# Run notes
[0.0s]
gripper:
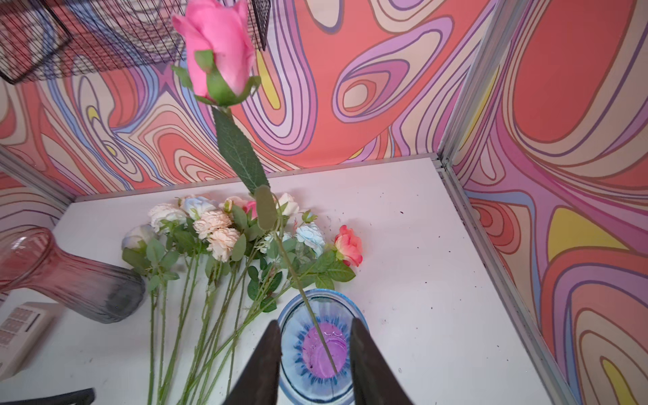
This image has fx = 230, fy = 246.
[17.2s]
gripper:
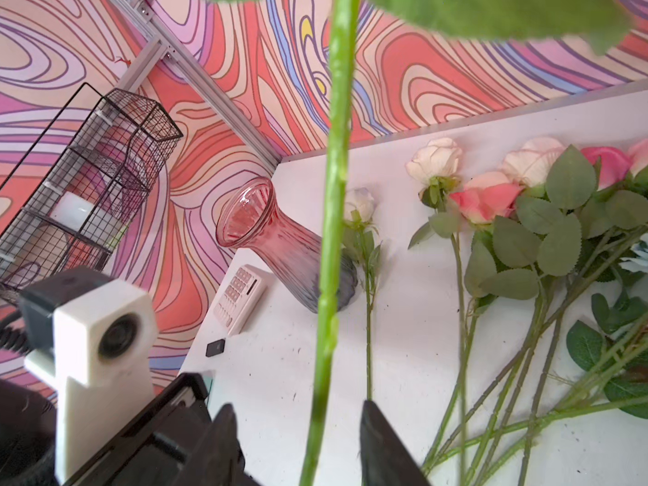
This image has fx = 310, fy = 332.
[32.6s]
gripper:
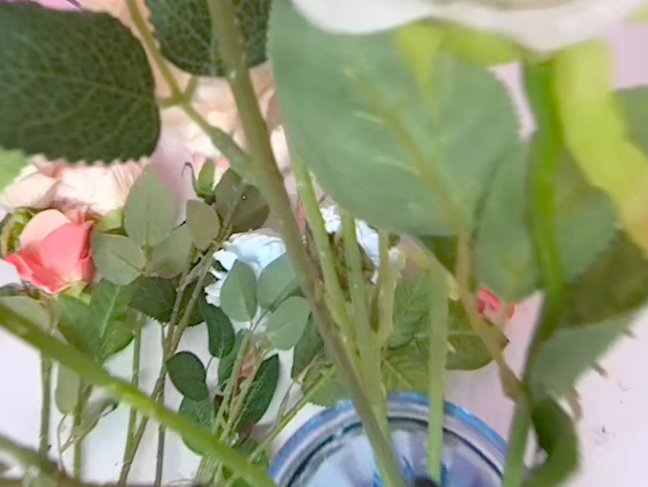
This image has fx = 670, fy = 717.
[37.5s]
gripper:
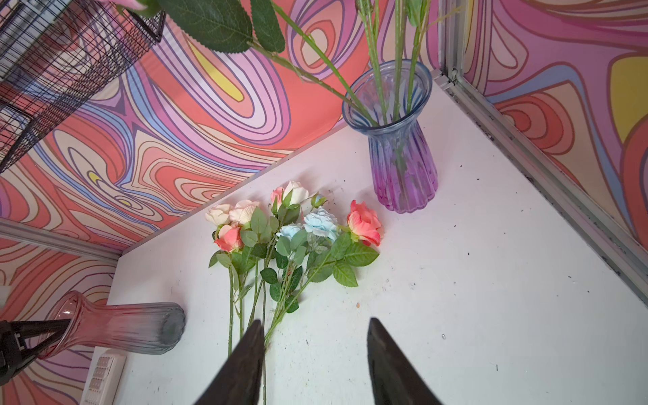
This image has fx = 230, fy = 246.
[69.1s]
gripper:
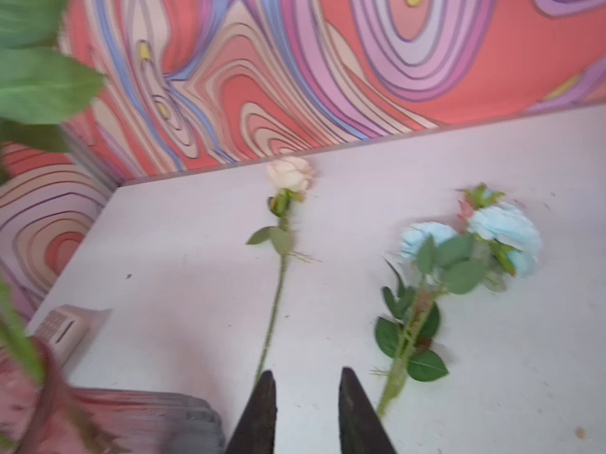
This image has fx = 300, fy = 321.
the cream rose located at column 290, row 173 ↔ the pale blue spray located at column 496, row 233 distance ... 289 millimetres
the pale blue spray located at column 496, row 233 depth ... 302 millimetres
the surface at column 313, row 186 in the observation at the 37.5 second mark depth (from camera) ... 544 millimetres
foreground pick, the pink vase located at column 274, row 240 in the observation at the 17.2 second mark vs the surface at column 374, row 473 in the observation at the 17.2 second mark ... The surface at column 374, row 473 in the observation at the 17.2 second mark
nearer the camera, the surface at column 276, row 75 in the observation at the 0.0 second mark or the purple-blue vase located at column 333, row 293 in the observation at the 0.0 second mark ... The purple-blue vase located at column 333, row 293 in the observation at the 0.0 second mark
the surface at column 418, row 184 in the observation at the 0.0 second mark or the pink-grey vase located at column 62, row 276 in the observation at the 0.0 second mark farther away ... The surface at column 418, row 184 in the observation at the 0.0 second mark
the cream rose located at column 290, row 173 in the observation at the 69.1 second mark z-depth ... 478 millimetres
